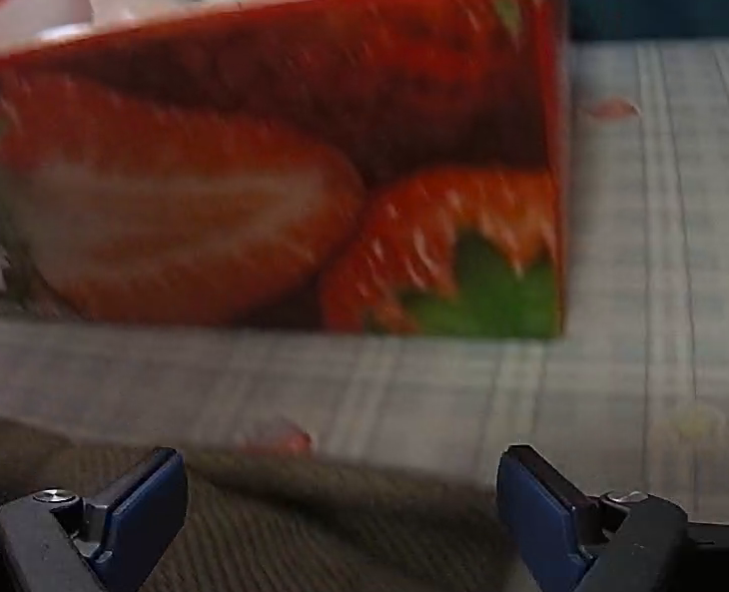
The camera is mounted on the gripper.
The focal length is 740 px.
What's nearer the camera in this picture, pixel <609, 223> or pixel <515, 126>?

pixel <515, 126>

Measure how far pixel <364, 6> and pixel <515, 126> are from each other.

5.3 centimetres

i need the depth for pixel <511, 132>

20.2 centimetres

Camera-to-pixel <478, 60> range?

19.0 centimetres

